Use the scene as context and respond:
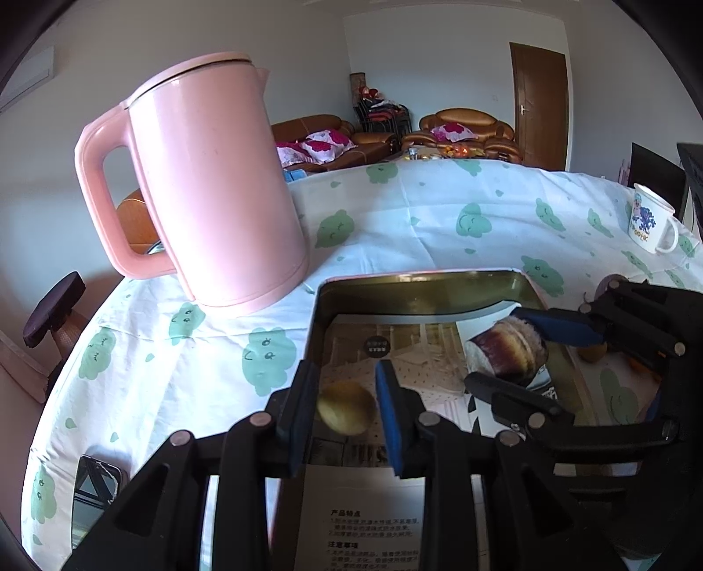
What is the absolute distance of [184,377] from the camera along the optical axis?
7.40 inches

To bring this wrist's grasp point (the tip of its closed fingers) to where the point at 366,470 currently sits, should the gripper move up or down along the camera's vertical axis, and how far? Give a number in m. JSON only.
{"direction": "down", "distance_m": 0.057}

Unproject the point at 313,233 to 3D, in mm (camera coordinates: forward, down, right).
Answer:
(326, -83, -38)

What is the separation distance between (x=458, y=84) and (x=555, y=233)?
4173mm

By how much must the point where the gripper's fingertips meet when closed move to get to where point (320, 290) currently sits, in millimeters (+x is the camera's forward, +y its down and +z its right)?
(44, -41, -15)

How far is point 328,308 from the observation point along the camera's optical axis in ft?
0.624

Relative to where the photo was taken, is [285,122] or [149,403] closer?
[149,403]

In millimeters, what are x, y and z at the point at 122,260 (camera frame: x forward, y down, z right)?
(178, -36, -198)

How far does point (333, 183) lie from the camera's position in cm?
33.6

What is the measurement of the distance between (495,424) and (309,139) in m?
2.974

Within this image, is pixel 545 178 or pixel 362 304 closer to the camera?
pixel 362 304

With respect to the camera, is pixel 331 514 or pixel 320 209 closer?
pixel 331 514

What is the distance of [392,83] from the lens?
124.58 inches

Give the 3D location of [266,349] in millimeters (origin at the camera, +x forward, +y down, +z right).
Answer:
(203, 39, -61)

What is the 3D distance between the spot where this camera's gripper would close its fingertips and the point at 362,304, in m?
0.075

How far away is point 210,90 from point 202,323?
0.208 metres

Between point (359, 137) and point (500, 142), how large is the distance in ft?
5.915

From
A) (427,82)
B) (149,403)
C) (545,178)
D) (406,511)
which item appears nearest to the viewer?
(406,511)

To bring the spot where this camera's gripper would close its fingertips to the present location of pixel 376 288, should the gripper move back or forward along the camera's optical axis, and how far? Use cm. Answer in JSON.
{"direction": "forward", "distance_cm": 5.6}

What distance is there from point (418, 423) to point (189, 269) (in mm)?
223

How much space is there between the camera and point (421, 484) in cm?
11.3

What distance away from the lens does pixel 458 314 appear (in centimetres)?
19.8

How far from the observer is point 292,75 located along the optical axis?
7.917ft

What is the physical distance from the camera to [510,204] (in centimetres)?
31.3

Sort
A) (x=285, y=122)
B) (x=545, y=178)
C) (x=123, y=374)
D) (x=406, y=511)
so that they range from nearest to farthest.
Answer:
(x=406, y=511)
(x=123, y=374)
(x=545, y=178)
(x=285, y=122)

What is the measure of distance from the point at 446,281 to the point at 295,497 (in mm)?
162

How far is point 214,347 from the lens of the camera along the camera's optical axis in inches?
8.28
